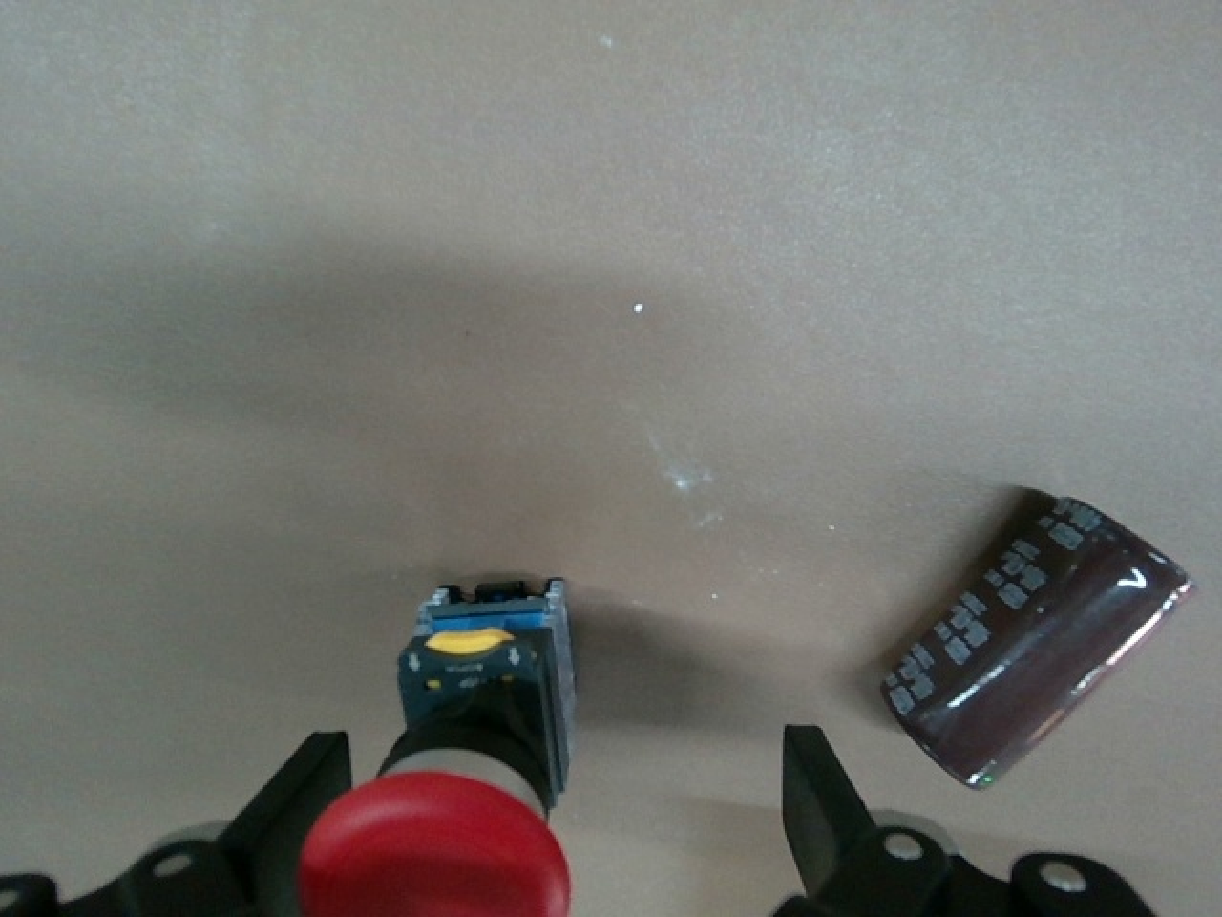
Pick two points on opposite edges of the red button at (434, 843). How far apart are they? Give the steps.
Physical span ≈ 3.5 cm
Edge pixels: (304, 843), (558, 843)
Span in the image = 558 - 304 = 254 px
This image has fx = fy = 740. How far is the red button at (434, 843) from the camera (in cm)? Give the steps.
Distance from the camera = focal length * physical span / span in the image = 740 * 3.5 / 254 = 10.2 cm
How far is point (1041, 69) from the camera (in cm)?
14.3
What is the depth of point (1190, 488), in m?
0.166
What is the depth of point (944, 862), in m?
0.101
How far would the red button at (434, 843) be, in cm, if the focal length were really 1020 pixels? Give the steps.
Distance from the camera = focal length * physical span / span in the image = 1020 * 3.5 / 254 = 14.1 cm
